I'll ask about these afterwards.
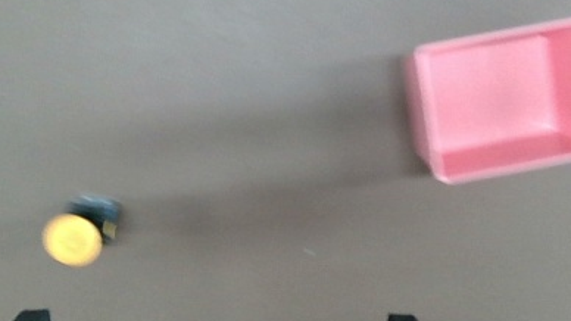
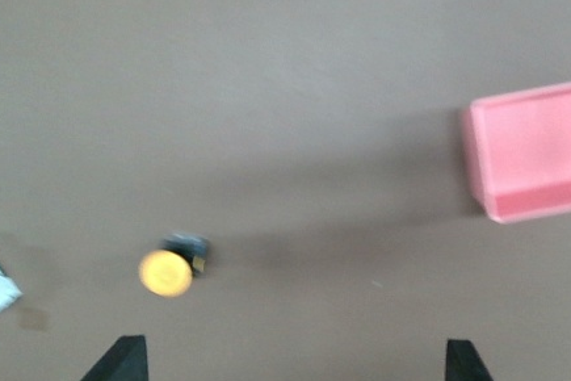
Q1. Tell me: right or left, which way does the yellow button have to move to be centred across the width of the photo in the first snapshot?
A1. Right.

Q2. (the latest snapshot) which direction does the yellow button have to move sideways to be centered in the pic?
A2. Right.

